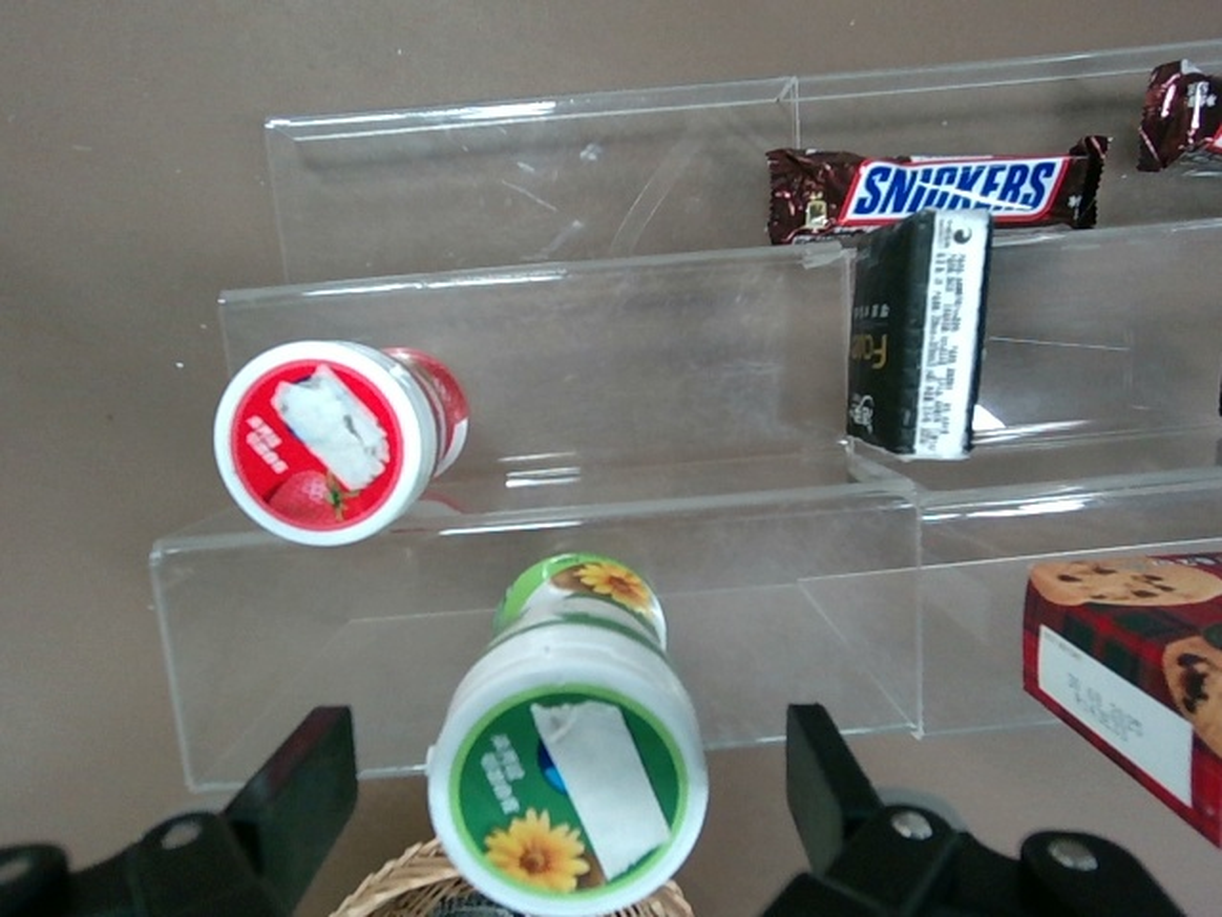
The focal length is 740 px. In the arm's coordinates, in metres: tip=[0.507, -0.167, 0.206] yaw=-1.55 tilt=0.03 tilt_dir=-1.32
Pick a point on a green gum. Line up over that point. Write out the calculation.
Green gum: pixel (568, 755)
Where the gripper would land: (573, 712)
Gap right in the image: about 0.000 m
Gap up in the image: about -0.002 m
Image right, in the arm's axes = (cos(yaw), sin(yaw)) = (cos(-1.55), sin(-1.55)) = (0.021, -1.000)
Image up, in the arm's axes = (-sin(yaw), cos(yaw)) = (1.000, 0.021)
Move = gap right * image right + gap up * image up = 0.000 * (0.021, -1.000) + (-0.002) * (1.000, 0.021) = (-0.002, 0.000) m
Goal = tip + move = (0.507, -0.167) + (-0.002, 0.000) = (0.505, -0.167) m
Distance to move = sqrt((-0.002)^2 + 0.000^2) = 0.002 m
Lined up before the move (within 0.02 m)? 0.002 < 0.02, so yes
